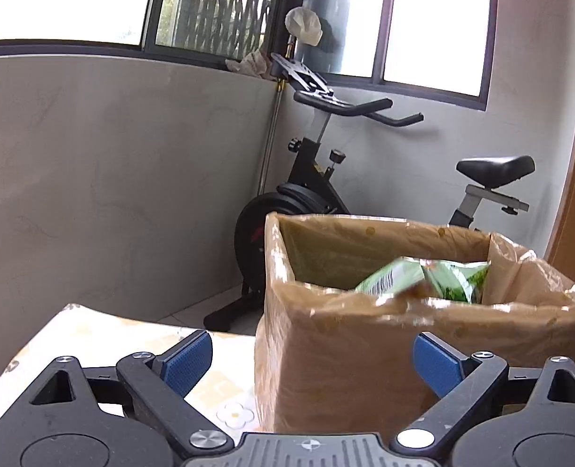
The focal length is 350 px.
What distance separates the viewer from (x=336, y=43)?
1.256 meters

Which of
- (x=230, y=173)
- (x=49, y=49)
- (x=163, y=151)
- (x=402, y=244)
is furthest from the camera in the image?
(x=230, y=173)

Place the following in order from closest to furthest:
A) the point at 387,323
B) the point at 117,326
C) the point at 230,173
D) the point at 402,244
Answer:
the point at 387,323
the point at 402,244
the point at 117,326
the point at 230,173

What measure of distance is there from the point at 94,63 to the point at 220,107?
46.2 cm

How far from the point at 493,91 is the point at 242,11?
3.213ft

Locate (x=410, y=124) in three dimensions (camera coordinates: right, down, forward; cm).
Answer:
(37.8, -34.5, 100.2)

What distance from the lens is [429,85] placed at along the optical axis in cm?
109.1

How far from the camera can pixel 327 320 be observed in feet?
0.567

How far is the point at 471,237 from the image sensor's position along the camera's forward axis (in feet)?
1.089

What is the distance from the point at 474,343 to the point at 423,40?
1243 millimetres

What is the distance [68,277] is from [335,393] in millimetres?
910

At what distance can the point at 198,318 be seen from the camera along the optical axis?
123.5cm

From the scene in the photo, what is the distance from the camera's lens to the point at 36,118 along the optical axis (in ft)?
2.161

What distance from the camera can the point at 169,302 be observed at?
115.4 cm

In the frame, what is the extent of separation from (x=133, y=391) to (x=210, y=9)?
136.0 centimetres

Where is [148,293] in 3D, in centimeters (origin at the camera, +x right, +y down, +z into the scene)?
(-46.2, 19.4, 107.5)

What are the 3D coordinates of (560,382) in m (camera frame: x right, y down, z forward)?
(0.068, 0.037, 0.061)

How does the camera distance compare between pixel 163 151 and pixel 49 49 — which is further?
pixel 163 151

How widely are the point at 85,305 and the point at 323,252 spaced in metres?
0.876

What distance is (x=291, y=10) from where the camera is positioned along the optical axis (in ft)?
3.884

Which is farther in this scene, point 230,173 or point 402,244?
point 230,173

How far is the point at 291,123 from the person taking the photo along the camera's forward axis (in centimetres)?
124.7

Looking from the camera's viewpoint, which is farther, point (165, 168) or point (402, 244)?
point (165, 168)
